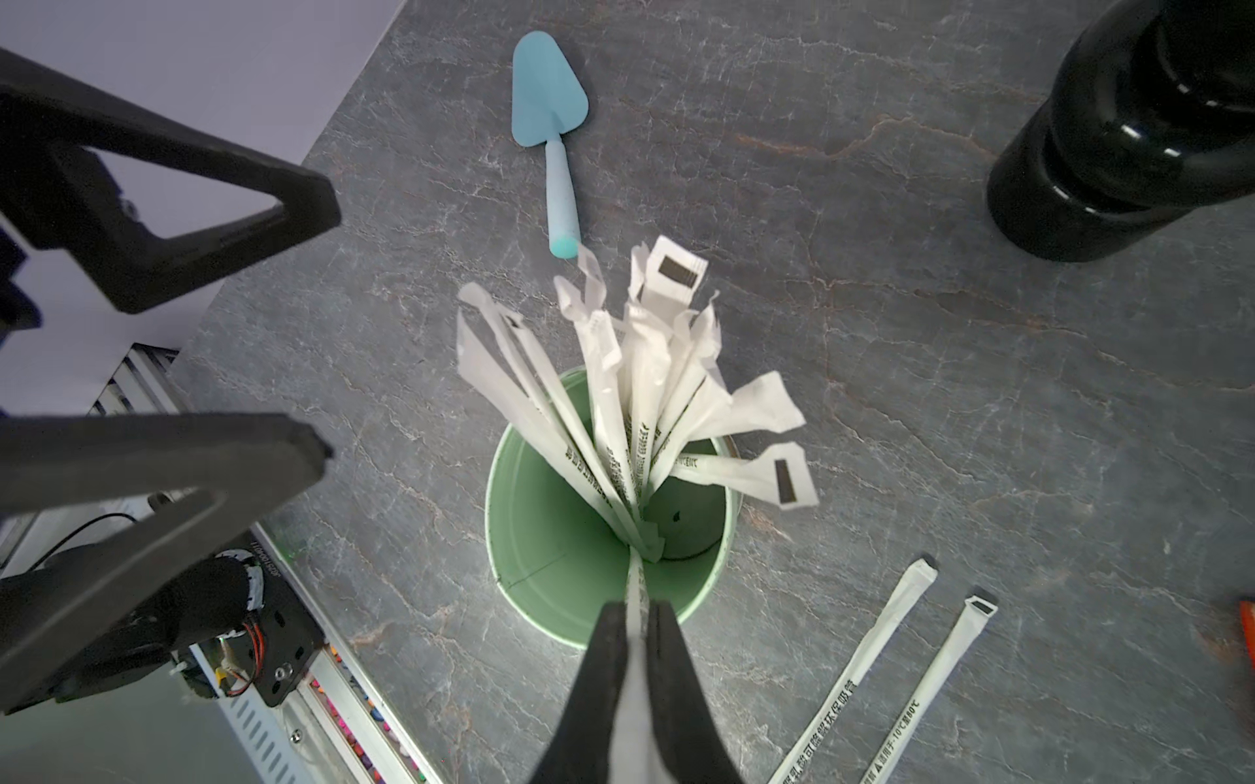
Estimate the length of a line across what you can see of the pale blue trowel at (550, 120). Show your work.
Actual size ~ 16.2 cm
Opposite edges: (548, 220), (552, 37)
Size in the image = sqrt((552 - 548)**2 + (220 - 37)**2) = 183 px
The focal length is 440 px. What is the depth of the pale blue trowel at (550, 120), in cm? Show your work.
Depth = focal length * actual size / size in the image = 440 * 16.2 / 183 = 39.0 cm
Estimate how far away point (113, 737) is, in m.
0.43
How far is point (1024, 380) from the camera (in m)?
0.28
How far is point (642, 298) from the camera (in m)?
0.12
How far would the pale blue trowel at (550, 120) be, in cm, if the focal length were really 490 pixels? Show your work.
Depth = focal length * actual size / size in the image = 490 * 16.2 / 183 = 43.4 cm
